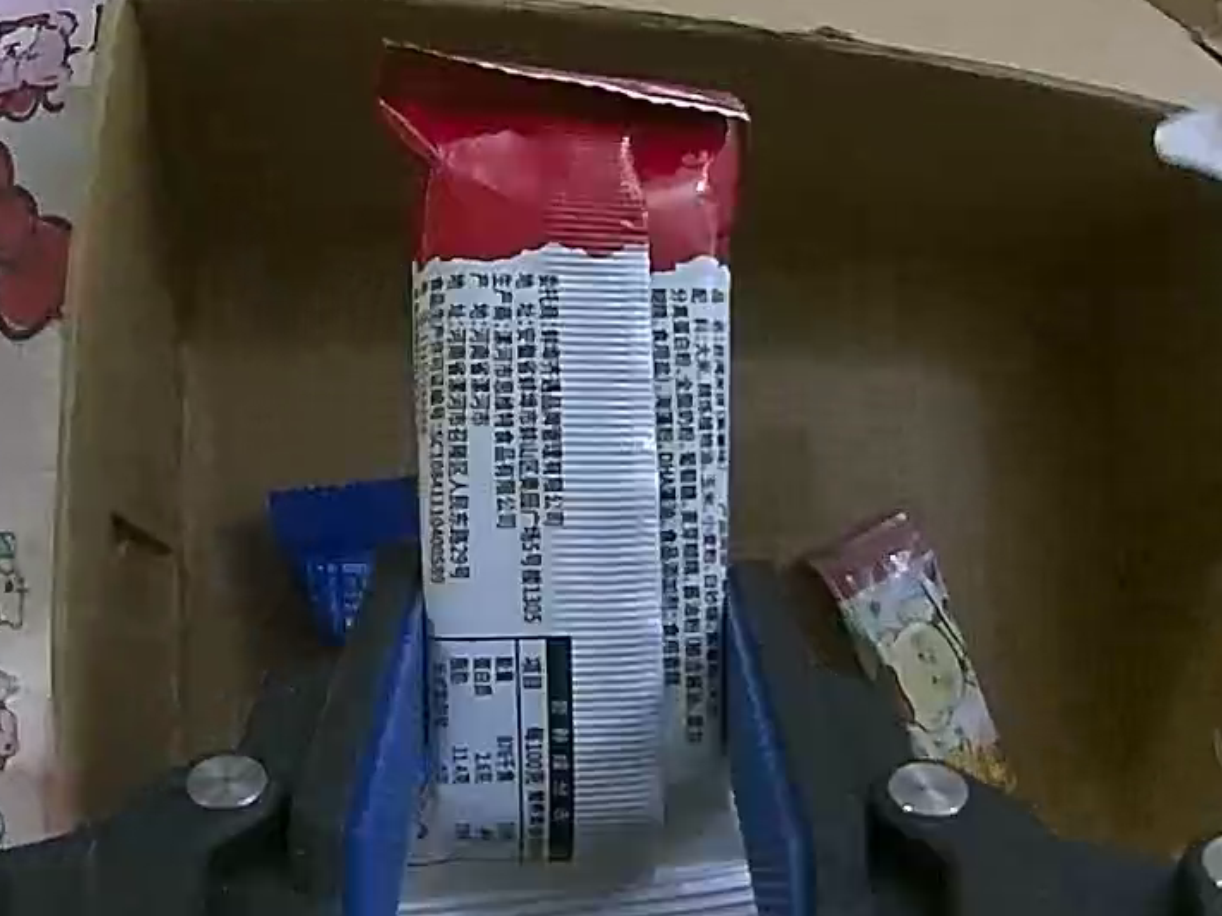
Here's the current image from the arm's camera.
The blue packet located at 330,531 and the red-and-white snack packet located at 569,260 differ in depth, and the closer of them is the red-and-white snack packet.
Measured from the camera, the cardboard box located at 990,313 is 29.6cm away.
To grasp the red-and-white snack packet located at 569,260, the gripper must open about 3.3cm.
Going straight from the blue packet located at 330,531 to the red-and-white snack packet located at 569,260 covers 12.6cm.
